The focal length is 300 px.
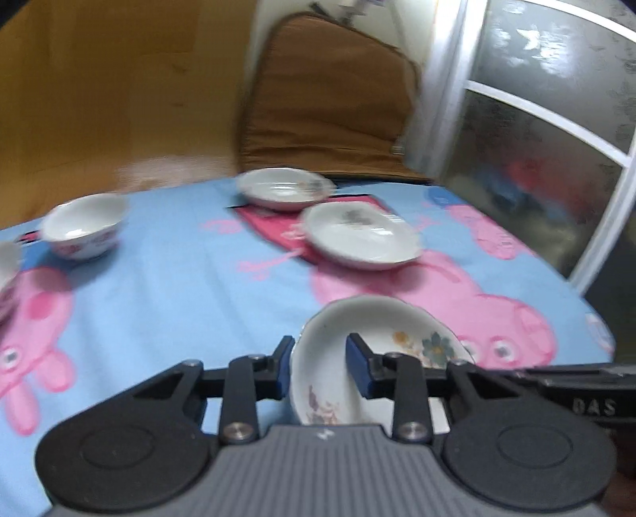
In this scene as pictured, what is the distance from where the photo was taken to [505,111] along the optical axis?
0.47m

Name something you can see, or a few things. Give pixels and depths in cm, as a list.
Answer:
- blue cartoon-pig tablecloth [167,278]: 20.7 cm

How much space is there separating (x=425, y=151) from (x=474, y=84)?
21.7 cm

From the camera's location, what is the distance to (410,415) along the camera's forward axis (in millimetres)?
63

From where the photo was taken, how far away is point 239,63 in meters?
0.35

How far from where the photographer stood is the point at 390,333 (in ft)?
0.56

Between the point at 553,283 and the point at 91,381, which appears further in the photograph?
the point at 553,283

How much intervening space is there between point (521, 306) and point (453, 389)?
260 mm

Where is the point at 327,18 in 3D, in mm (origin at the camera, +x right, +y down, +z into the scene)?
(4, -418, 353)

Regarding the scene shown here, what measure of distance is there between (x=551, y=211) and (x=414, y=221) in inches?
14.03

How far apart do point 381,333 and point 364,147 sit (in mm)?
489

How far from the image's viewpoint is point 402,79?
0.51 m

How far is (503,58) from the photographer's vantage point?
1.387 feet

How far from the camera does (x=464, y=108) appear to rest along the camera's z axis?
0.55m

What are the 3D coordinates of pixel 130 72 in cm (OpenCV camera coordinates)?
(-26.6, -27.2, 26.6)

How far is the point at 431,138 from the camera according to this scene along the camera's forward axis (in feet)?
2.07

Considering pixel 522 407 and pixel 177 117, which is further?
pixel 177 117
